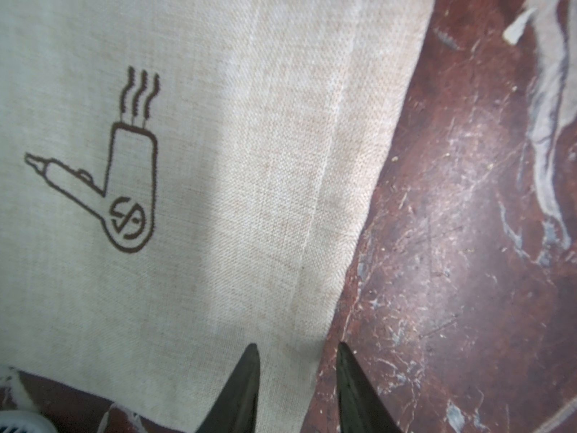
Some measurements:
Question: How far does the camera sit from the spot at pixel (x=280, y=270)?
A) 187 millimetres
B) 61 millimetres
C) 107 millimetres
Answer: C) 107 millimetres

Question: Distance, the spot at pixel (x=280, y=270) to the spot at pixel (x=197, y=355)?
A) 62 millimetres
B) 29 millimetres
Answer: A) 62 millimetres

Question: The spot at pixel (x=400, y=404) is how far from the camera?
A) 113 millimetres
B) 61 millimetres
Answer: A) 113 millimetres

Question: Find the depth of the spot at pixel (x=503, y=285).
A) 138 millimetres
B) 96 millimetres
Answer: B) 96 millimetres

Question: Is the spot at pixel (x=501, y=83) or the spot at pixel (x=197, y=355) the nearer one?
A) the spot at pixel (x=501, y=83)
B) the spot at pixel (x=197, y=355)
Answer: A) the spot at pixel (x=501, y=83)

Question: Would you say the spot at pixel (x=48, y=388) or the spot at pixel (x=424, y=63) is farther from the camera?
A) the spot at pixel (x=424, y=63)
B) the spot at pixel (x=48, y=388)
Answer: B) the spot at pixel (x=48, y=388)

